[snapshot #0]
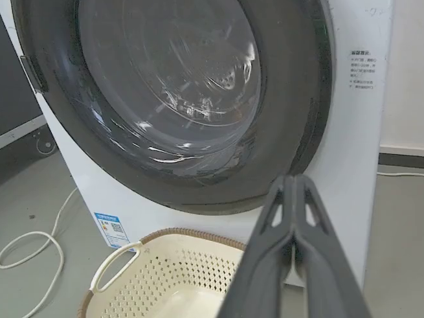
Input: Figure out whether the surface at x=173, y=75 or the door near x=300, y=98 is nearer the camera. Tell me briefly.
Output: That would be the door near x=300, y=98.
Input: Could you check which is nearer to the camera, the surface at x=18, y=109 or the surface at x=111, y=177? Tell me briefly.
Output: The surface at x=111, y=177.
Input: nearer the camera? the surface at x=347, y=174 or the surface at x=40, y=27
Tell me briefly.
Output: The surface at x=347, y=174 is nearer.
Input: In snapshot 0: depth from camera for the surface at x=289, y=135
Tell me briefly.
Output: 39.9 cm.
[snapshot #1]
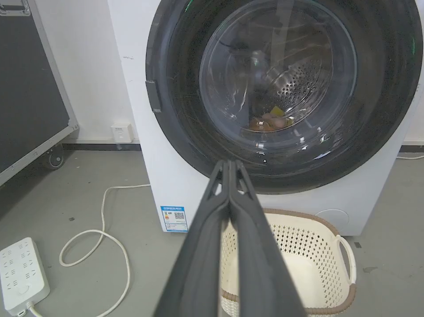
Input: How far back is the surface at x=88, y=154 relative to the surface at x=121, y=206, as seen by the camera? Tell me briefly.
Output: About 38.3 cm further away.
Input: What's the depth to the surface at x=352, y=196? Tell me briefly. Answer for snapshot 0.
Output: Looks like 44.8 cm.
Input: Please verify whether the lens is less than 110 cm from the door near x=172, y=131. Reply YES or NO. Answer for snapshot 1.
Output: YES
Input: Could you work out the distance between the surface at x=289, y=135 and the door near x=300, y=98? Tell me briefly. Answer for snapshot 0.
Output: Approximately 5.4 cm.
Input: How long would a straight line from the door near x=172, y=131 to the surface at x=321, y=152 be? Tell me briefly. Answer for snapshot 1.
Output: Roughly 32.2 cm.
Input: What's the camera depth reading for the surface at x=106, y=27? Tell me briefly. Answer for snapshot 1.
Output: 90.3 cm from the camera.
